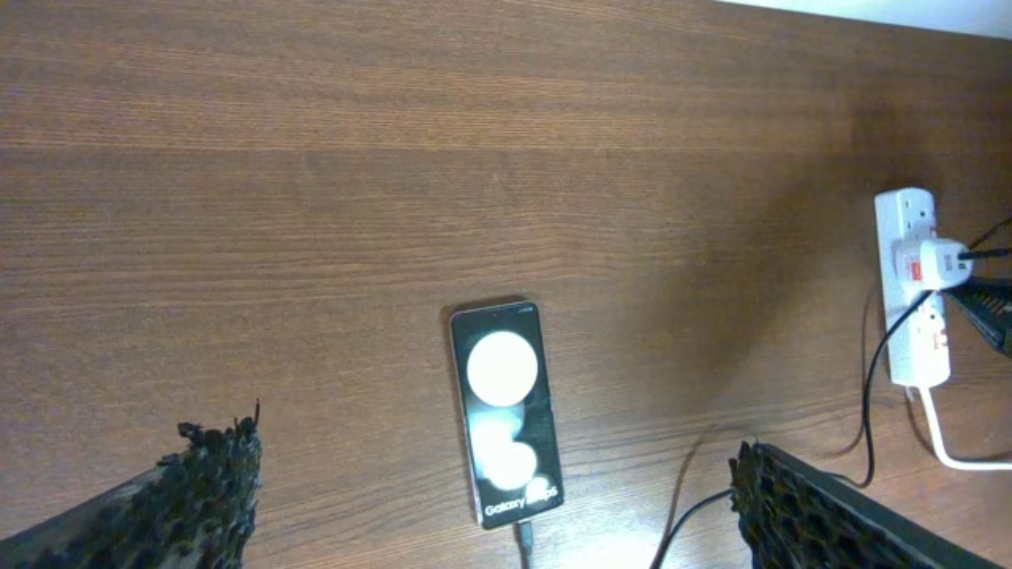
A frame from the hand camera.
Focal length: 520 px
To centre the socket in view, should the wrist camera pan left or right?
(1) left
(2) right
2
After a horizontal flip of this frame, like a selfie preview, where would the socket appear: right or left?
(1) left
(2) right
1
In a Cartesian frame with y pointing up over the image, would subtracting the y of the socket from the y of the phone give a positive or negative number?
(1) negative
(2) positive
1
